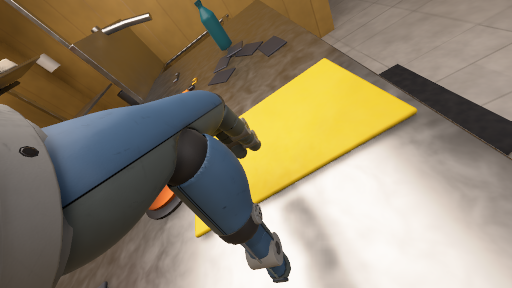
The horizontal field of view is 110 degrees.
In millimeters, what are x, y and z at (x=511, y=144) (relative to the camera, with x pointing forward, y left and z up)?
(879, -1231, -2)

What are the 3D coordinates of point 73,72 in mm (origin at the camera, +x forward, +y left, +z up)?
(2134, 2137, 837)

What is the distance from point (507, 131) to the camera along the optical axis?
91.3 cm

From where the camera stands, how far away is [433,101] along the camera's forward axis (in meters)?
1.179

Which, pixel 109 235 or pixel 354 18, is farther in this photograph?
pixel 354 18

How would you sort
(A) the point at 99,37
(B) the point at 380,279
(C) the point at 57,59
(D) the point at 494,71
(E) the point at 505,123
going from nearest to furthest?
1. (B) the point at 380,279
2. (E) the point at 505,123
3. (D) the point at 494,71
4. (A) the point at 99,37
5. (C) the point at 57,59

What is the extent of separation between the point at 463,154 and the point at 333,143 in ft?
0.587

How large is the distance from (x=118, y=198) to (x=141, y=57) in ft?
7.386

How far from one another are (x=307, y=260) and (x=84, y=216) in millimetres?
311

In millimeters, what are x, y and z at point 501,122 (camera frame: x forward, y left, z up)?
(944, -1272, 111)

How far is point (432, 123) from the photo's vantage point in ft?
1.015

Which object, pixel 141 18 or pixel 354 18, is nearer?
pixel 141 18

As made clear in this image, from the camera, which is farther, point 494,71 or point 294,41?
point 494,71

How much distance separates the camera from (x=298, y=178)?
1.208 ft

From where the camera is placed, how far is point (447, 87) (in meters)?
1.193

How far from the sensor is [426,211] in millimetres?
251

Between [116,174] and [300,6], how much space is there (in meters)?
2.621

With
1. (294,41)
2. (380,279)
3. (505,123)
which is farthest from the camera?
(505,123)

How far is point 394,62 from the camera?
60.25 inches

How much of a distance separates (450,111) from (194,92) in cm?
154.7

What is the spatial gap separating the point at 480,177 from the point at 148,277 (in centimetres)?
64.9

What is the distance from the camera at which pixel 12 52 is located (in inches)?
73.83

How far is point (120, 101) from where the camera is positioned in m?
2.461
